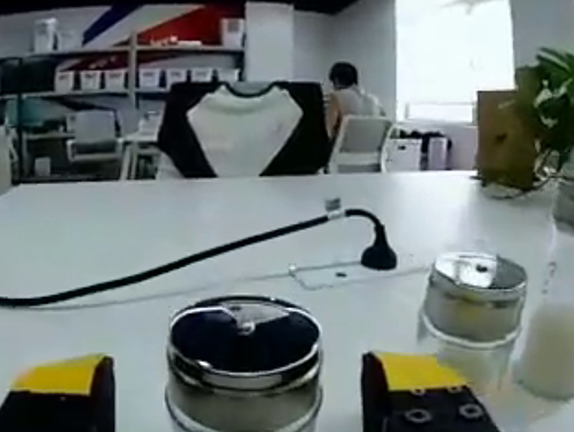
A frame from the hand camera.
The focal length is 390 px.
The Euclidean distance from the short metal-lidded jar near column 473, row 295 to the white table near column 10, row 340 measures 274 mm.
As the crow flies, point column 560, row 306 to point column 456, row 114 is 3461 mm.
In this image, the depth of the white table near column 10, row 340 is roughly 209 mm.
The camera sees the short metal-lidded jar near column 473, row 295 at a depth of 133 mm.
The picture puts point column 58, row 386 at a depth of 79 mm.
Along the camera's viewing axis, point column 117, row 45 is 4243 mm out.
Seen from the camera, point column 193, row 93 lies at a depth of 1053 mm.
Between point column 173, row 21 and point column 276, row 312, the one that lies farther from the camera is point column 173, row 21.
